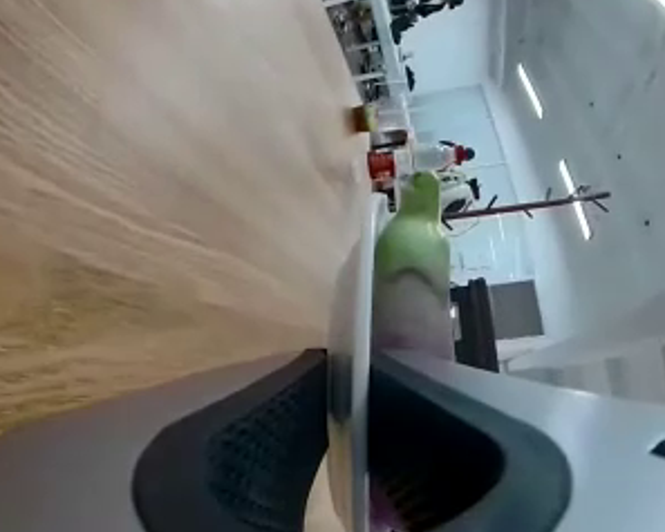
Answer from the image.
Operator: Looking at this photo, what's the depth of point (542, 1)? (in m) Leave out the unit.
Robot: 3.731
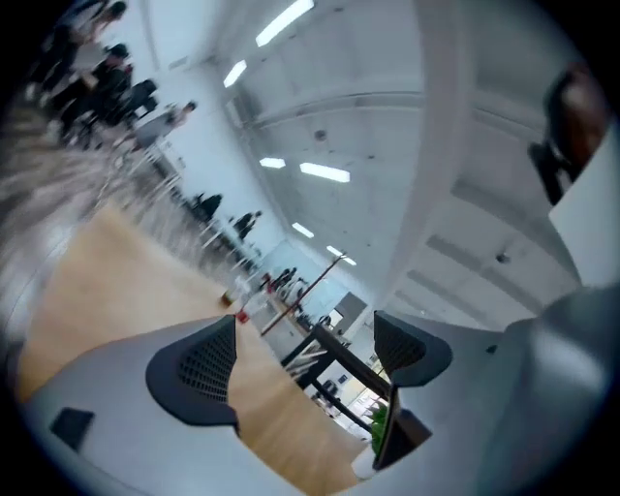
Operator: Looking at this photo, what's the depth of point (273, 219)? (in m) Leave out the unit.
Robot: 6.458
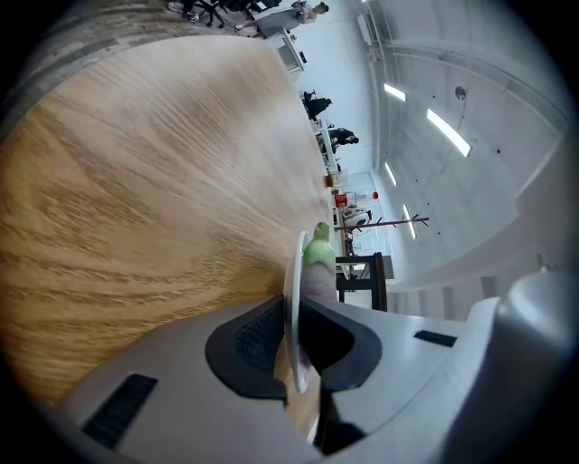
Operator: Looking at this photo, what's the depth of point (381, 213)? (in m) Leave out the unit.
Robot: 4.777
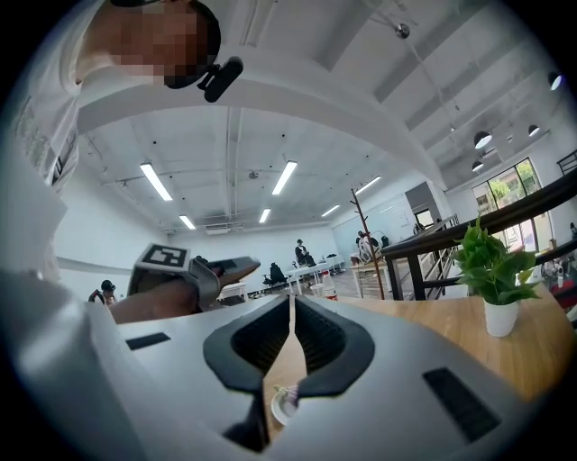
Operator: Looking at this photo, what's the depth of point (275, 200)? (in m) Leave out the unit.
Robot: 5.199
